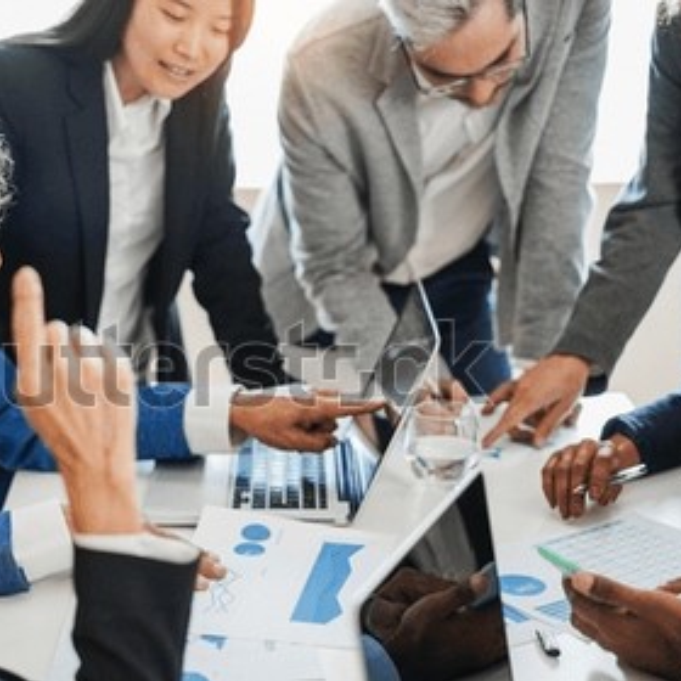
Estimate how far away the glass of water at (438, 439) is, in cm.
149.8
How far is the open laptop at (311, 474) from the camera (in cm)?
150.7
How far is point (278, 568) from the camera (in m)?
1.244
